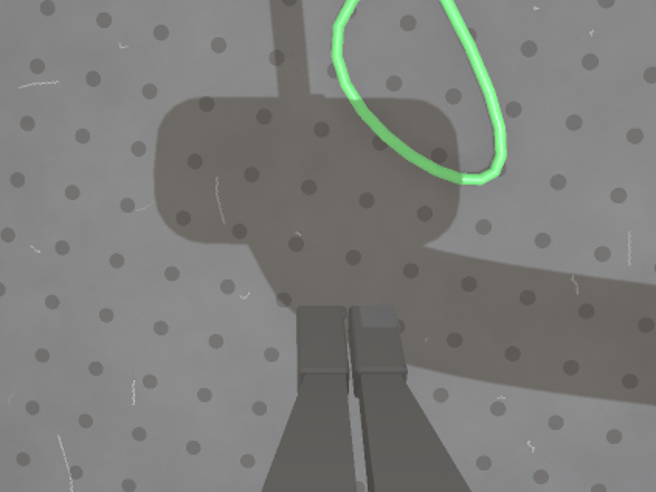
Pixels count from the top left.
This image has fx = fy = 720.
<question>Where along the depth axis is the surface at (199, 463), counting from the camera? Use centimetres. A rough figure will do. Number only.</question>
<answer>41</answer>
<question>Where along the depth axis is the surface at (86, 446), counting from the camera? Use centimetres. A rough figure will do. Number only.</question>
<answer>41</answer>
<question>Where along the depth axis is the surface at (225, 391), counting from the camera? Use centimetres. A rough figure will do. Number only.</question>
<answer>41</answer>
<question>Where along the depth axis is the surface at (326, 59), counting from the camera? Use centimetres. A rough figure will do. Number only.</question>
<answer>37</answer>
<question>Where along the depth axis is the surface at (448, 47), counting from the camera? Use centimetres. A rough figure will do. Number only.</question>
<answer>37</answer>
<question>Where along the depth axis is the surface at (534, 329), counting from the camera? Use centimetres. A rough figure will do. Number only.</question>
<answer>39</answer>
